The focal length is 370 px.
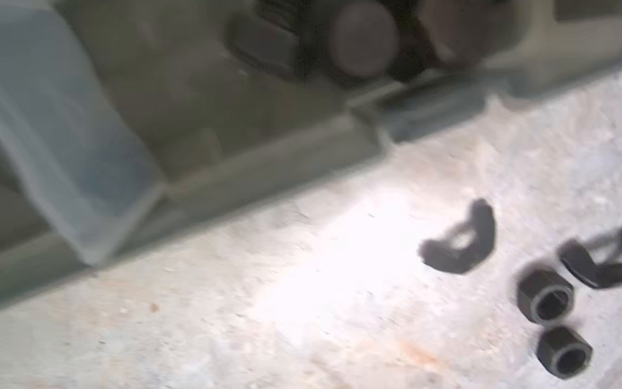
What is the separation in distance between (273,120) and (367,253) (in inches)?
2.51

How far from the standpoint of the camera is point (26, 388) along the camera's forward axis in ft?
0.575

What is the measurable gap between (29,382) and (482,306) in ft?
0.684

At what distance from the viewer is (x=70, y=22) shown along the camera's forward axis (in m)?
0.128

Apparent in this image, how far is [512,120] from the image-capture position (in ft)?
0.449

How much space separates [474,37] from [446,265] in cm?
8.9

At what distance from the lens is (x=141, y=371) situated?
0.567ft

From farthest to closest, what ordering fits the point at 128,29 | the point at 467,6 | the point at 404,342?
the point at 404,342 → the point at 128,29 → the point at 467,6

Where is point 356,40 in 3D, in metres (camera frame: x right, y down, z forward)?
(0.014, -0.043, 0.114)

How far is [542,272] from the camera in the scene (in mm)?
155

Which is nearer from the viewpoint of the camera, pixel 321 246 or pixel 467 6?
pixel 467 6

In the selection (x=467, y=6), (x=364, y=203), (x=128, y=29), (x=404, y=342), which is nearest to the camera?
(x=467, y=6)

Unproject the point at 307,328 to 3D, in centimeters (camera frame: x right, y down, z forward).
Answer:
(-0.1, 5.8, 16.6)

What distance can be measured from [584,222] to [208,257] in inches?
6.37

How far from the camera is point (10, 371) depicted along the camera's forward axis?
0.565 feet

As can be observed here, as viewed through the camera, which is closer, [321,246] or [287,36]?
[287,36]

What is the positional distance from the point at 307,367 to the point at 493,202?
110 millimetres

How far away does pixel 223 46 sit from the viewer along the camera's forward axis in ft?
0.422

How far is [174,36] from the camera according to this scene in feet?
0.420

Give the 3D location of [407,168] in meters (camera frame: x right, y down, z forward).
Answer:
(0.039, -0.009, 0.143)

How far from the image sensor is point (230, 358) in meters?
0.171

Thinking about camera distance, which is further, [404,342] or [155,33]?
[404,342]

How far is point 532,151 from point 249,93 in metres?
0.111
